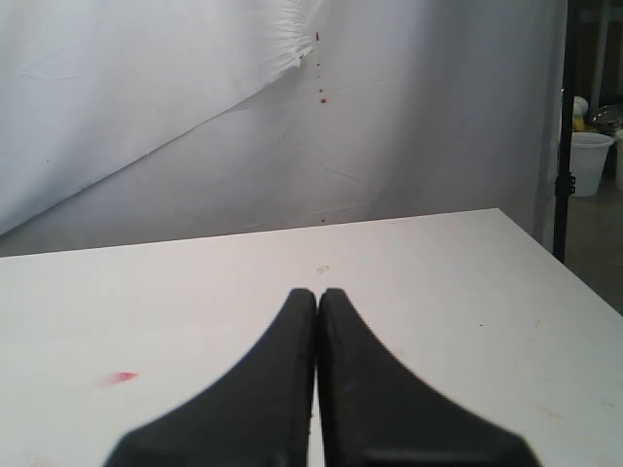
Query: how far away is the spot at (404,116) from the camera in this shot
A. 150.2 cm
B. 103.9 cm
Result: B
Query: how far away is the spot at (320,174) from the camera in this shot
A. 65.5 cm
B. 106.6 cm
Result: B
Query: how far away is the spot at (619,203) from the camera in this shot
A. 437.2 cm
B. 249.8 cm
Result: B
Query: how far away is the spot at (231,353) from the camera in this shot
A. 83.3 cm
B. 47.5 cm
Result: B
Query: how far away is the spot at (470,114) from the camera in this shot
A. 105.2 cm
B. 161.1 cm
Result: A
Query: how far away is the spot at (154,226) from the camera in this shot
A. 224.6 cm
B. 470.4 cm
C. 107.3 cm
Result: C
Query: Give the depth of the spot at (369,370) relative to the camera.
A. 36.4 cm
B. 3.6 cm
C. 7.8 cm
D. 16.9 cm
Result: C
